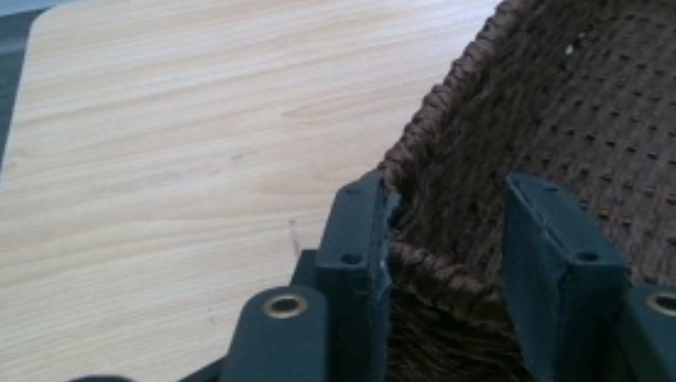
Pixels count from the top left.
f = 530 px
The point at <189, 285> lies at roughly 259 millimetres from the camera.
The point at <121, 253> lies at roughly 275 millimetres from the camera.
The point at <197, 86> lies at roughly 354 millimetres from the camera.
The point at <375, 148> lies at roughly 303 millimetres from the camera.
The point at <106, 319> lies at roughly 252 millimetres from the camera.
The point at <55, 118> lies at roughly 346 millimetres from the camera.
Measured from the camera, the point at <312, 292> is 72 millimetres away.
